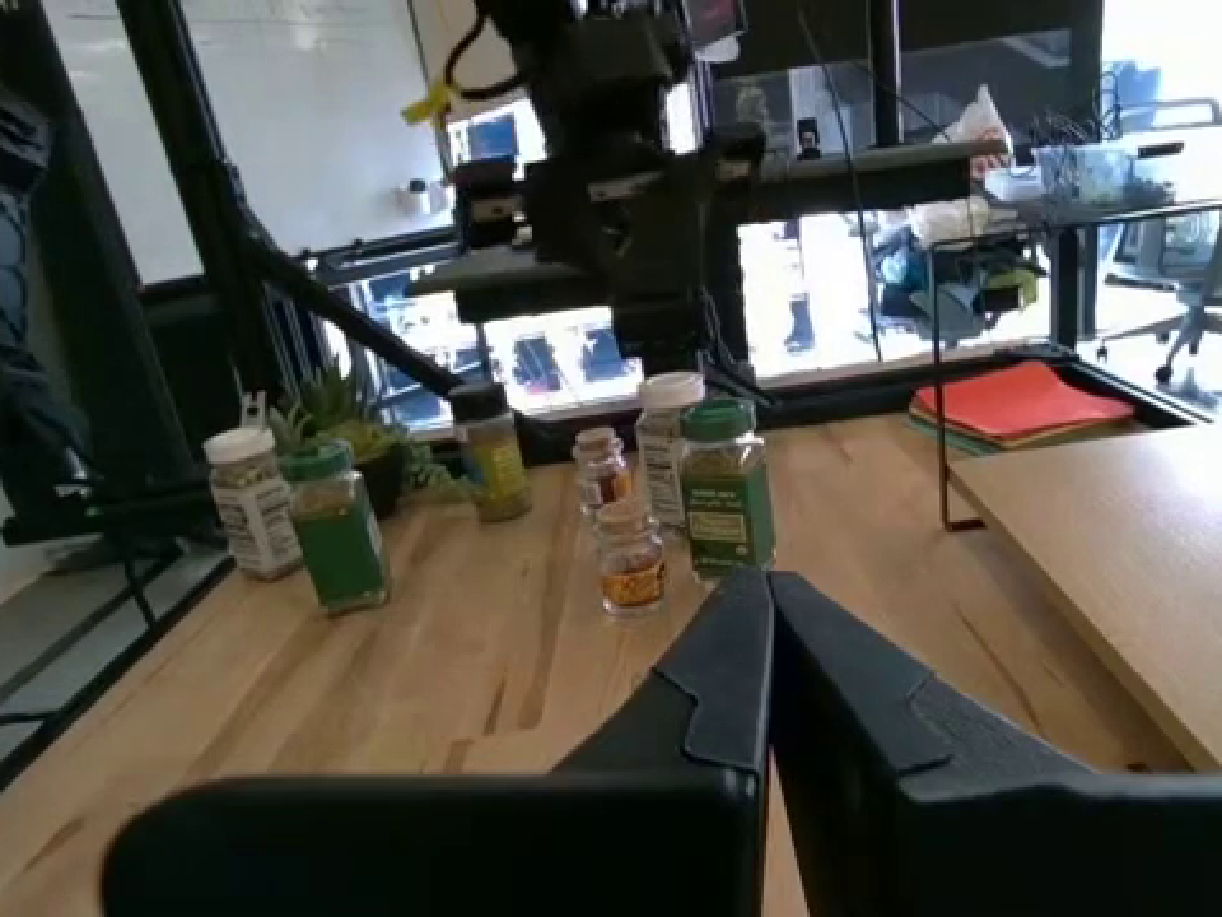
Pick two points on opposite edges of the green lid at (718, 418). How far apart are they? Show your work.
Physical span ≈ 4.2 cm
Edges: (684, 425), (752, 413)
Span in the image = √((752 − 684)² + (425 − 413)²) = 69 px
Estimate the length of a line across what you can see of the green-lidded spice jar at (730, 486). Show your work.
Physical span ≈ 5.1 cm
Edges: (684, 492), (767, 483)
Span in the image = √((767 − 684)² + (492 − 483)²) = 83 px
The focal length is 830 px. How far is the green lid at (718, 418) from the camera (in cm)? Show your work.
Distance from the camera = focal length × physical span / span in the image = 830 × 4.2 / 69 = 50.5 cm
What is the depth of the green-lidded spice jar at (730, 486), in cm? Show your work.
Distance from the camera = focal length × physical span / span in the image = 830 × 5.1 / 83 = 51.0 cm
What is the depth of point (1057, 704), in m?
0.362
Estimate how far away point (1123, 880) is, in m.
0.036
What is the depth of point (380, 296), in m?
0.794
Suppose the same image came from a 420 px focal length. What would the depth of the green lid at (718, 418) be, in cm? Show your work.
Distance from the camera = focal length × physical span / span in the image = 420 × 4.2 / 69 = 25.6 cm
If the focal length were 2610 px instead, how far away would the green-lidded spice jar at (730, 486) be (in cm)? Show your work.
Distance from the camera = focal length × physical span / span in the image = 2610 × 5.1 / 83 = 160.4 cm
